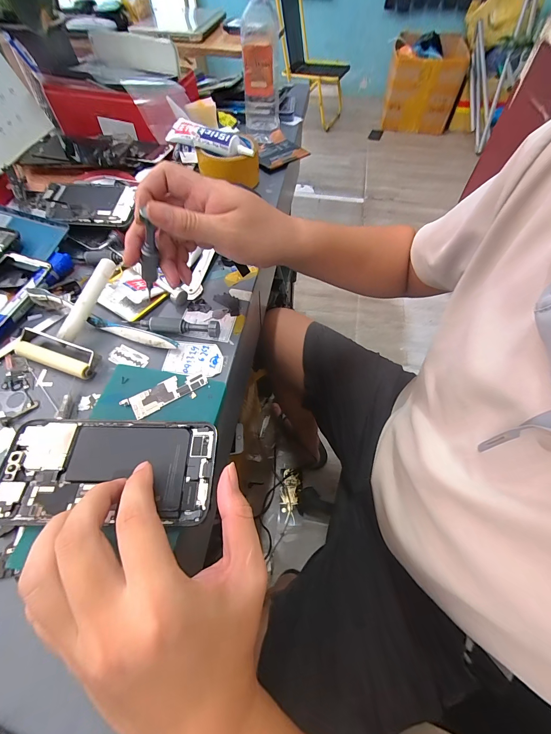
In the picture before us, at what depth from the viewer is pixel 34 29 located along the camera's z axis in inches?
18.28

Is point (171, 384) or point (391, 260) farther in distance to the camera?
point (391, 260)

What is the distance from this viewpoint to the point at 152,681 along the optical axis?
0.470 ft

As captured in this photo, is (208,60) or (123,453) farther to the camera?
(208,60)

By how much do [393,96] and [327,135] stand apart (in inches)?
18.45

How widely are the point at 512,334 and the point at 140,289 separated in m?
0.35

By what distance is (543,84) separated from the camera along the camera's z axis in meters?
1.02

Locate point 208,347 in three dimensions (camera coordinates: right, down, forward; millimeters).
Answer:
(-71, -21, 316)

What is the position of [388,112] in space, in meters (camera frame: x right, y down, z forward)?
(0.785, -1.764, 2.080)

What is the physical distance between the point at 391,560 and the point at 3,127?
2.679 feet

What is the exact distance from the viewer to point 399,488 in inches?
13.71

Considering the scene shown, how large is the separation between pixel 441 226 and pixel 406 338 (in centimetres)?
92.7

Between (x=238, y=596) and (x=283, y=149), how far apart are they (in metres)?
0.62

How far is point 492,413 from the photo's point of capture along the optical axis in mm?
228

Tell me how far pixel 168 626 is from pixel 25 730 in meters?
0.13

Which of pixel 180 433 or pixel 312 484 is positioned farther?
pixel 312 484

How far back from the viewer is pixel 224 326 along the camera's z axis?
1.092 ft

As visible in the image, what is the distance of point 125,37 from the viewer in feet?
1.69

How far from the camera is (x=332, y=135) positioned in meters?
2.28

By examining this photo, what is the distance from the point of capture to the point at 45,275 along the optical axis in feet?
1.13

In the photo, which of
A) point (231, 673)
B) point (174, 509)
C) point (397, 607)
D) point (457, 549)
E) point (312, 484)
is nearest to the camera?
point (231, 673)

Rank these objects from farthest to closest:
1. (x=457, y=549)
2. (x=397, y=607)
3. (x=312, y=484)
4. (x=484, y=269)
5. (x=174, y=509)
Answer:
(x=312, y=484) → (x=397, y=607) → (x=484, y=269) → (x=457, y=549) → (x=174, y=509)

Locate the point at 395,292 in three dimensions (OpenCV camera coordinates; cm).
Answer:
(17.9, -11.2, 45.0)
